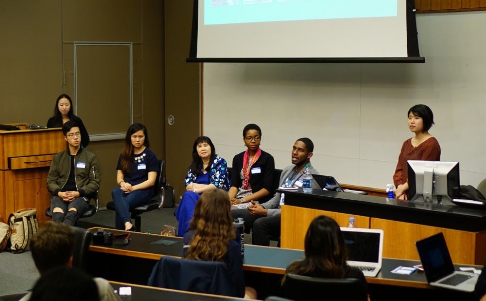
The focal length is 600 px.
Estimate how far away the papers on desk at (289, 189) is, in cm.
511.3
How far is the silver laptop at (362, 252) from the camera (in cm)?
360.4
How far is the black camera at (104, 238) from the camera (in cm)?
431.2
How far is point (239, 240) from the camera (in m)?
3.787
